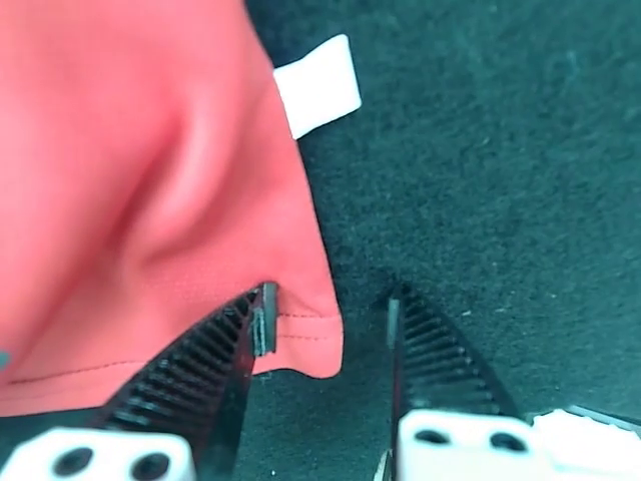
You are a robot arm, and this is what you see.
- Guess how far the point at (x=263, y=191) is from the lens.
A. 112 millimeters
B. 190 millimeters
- A
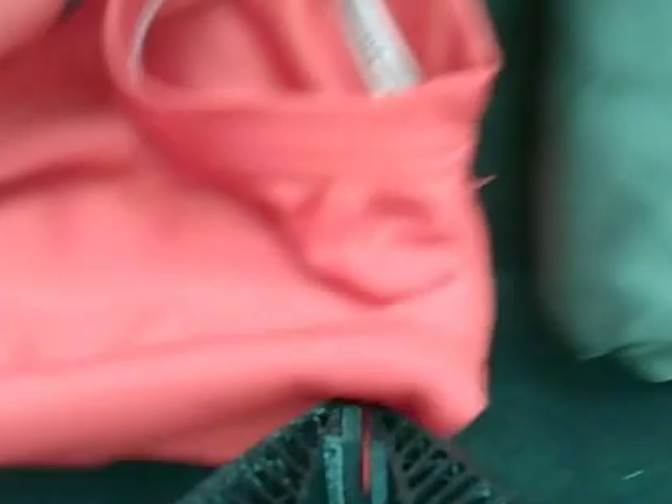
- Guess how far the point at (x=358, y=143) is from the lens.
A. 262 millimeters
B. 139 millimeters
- B
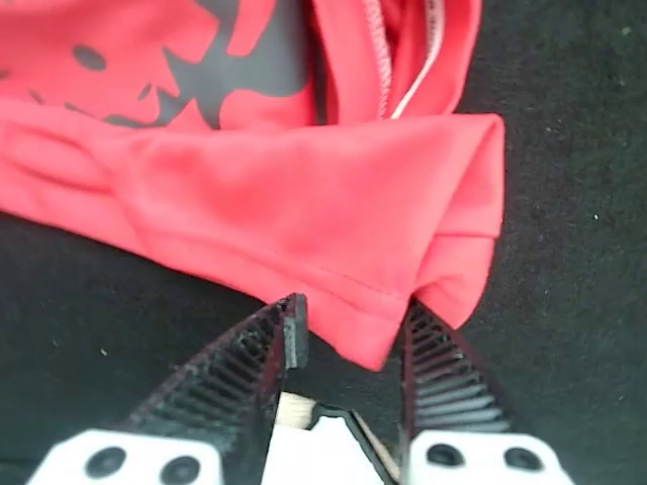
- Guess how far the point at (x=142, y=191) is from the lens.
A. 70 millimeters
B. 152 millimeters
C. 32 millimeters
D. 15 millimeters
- B
